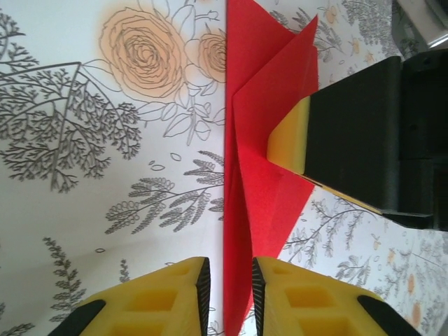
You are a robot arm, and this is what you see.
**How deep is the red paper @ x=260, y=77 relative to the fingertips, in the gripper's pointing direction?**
10.2 cm

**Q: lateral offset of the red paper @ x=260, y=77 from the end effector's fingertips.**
1.8 cm right

